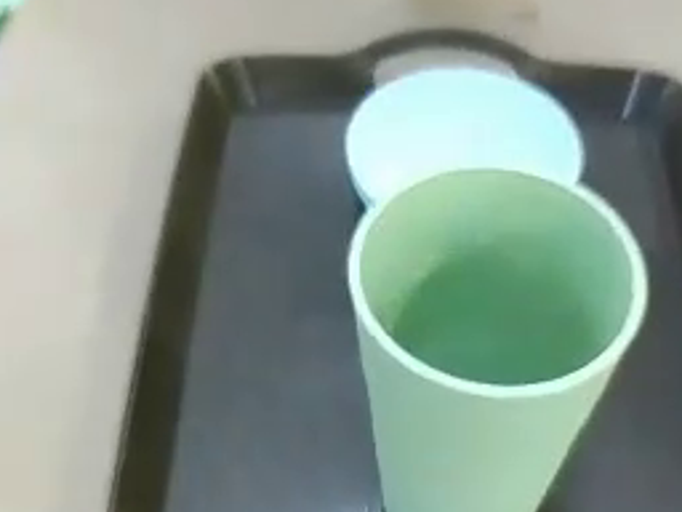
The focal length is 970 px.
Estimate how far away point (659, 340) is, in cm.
47.0
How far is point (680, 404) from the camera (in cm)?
45.1
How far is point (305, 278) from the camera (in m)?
0.48
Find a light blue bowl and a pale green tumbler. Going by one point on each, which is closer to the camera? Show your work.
Light blue bowl: pixel (432, 121), depth: about 46.7 cm
Pale green tumbler: pixel (499, 284), depth: about 34.3 cm
Depths: 34.3 < 46.7
Answer: pale green tumbler
